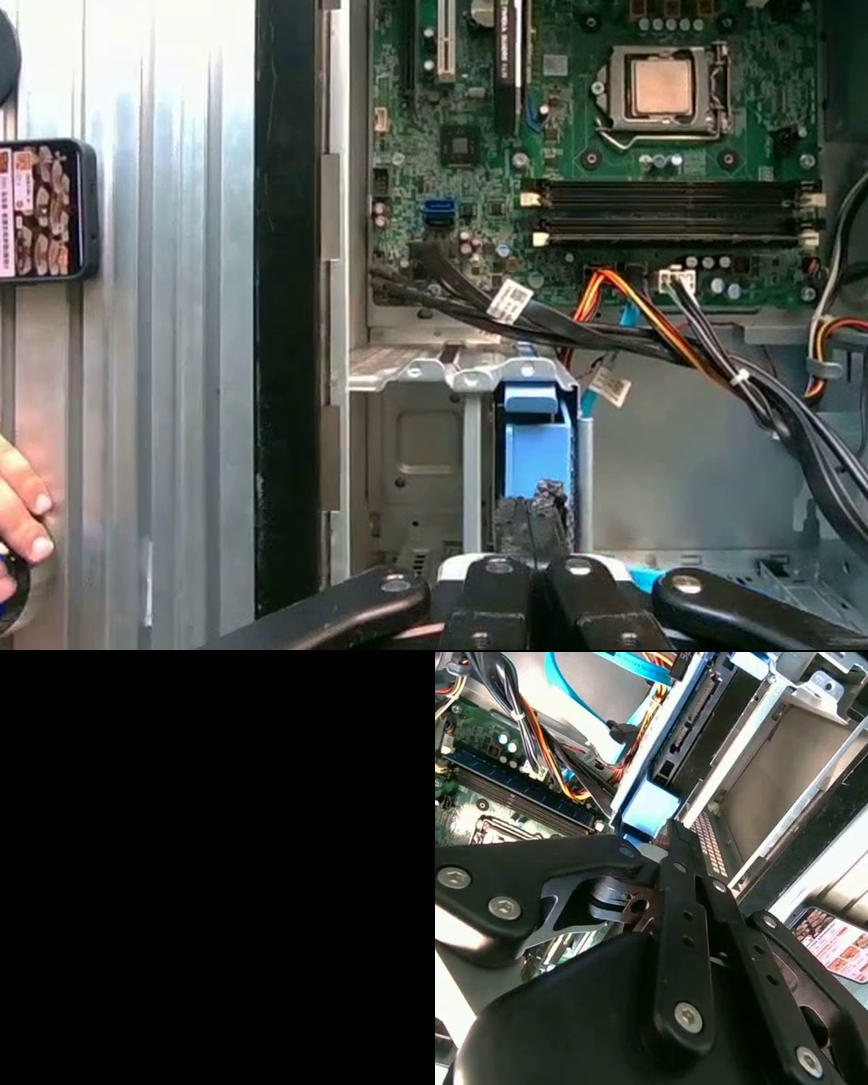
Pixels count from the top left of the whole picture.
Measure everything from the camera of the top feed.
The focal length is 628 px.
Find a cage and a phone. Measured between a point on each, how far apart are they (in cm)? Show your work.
Cage: at (417, 445), depth ≈ 35.1 cm
Phone: at (38, 207), depth ≈ 34.2 cm
Offset across the image ≈ 24.8 cm
Depth offset = 35.1 - 34.2 = 0.9 cm
Straight-line distance = √(offset across the image² + depth offset²) = √(24.8² + 0.9²) = 24.8 cm
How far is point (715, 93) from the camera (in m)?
0.337
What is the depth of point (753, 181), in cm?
33.8
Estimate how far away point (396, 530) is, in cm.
34.8
